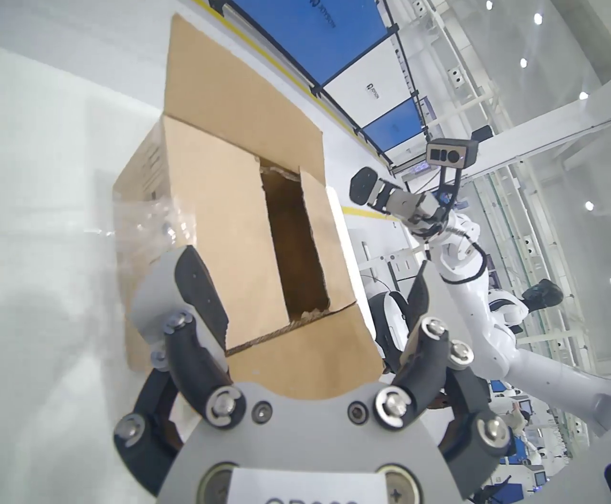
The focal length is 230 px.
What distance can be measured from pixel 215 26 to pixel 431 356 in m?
2.374

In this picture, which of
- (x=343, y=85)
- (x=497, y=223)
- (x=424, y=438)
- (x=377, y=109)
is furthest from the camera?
(x=497, y=223)

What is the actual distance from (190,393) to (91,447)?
11.66 inches

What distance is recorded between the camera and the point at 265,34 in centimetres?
198.5

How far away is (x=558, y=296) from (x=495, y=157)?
217.88 inches

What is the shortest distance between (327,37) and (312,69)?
35.9 cm

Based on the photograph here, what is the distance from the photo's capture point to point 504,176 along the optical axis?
20.243 feet

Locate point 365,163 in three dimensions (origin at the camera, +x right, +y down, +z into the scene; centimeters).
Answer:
(93.7, -151.8, 390.7)

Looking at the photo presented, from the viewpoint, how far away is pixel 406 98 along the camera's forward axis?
3.405m

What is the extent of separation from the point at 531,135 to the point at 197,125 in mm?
7625

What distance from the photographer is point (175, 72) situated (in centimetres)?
21.8

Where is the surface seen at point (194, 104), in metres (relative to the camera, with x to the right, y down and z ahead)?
(-0.124, -0.157, 0.235)

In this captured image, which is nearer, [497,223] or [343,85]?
[343,85]

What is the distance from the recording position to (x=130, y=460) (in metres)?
0.060

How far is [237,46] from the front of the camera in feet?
5.696

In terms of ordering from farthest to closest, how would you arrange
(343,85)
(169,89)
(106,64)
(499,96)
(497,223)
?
(497,223)
(499,96)
(343,85)
(106,64)
(169,89)

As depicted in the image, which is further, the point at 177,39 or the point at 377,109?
the point at 377,109

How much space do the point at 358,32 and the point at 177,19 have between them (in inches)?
113.43

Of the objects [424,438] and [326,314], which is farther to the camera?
[326,314]

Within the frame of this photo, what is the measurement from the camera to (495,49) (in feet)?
16.838

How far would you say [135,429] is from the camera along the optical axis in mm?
66

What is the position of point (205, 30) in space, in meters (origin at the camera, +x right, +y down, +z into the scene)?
(-0.732, -1.521, 1.461)

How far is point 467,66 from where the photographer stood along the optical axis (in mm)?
5364
